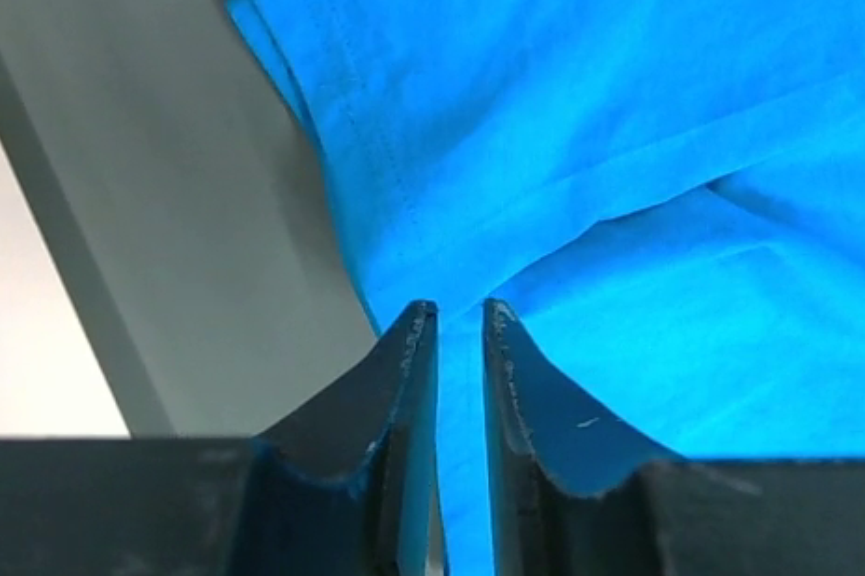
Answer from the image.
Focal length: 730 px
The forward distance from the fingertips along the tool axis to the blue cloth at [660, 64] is 10 centimetres.
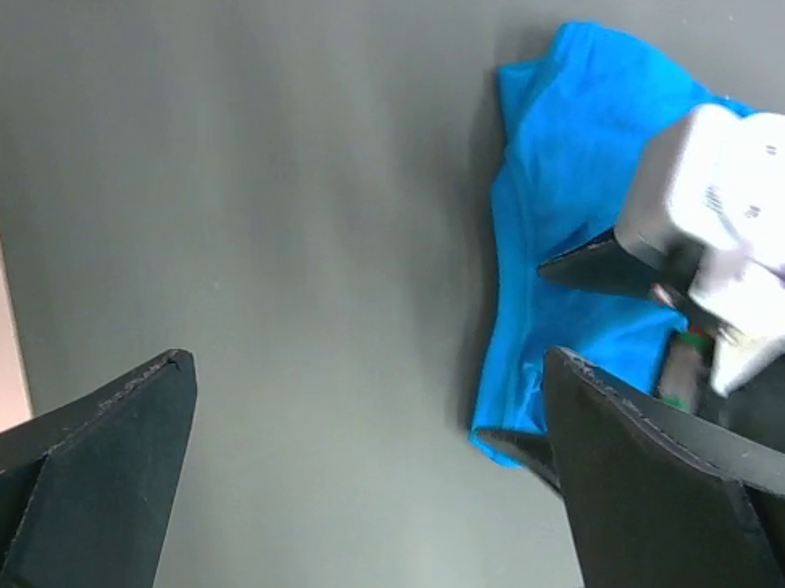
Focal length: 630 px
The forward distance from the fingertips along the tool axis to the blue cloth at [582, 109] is 22 centimetres.
